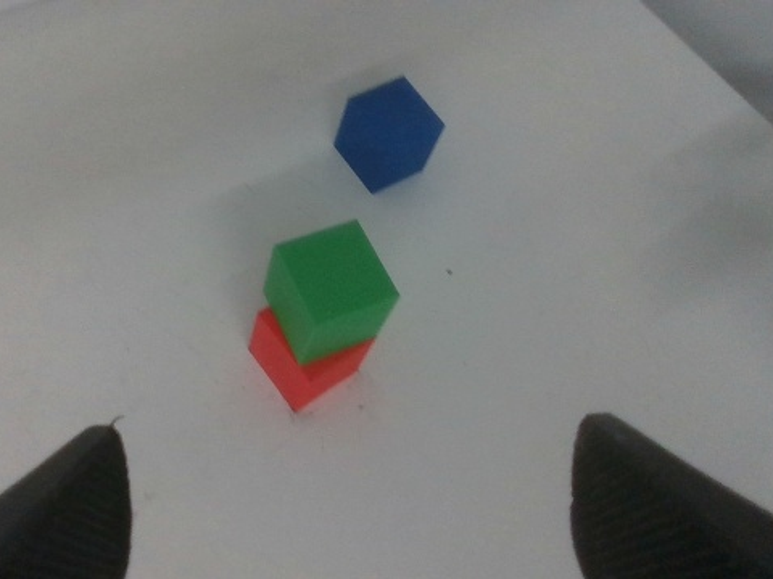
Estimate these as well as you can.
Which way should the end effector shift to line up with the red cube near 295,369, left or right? left
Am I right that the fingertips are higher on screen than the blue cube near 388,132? no
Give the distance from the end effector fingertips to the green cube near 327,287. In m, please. 0.25
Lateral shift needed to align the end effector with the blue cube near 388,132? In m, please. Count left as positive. -0.04
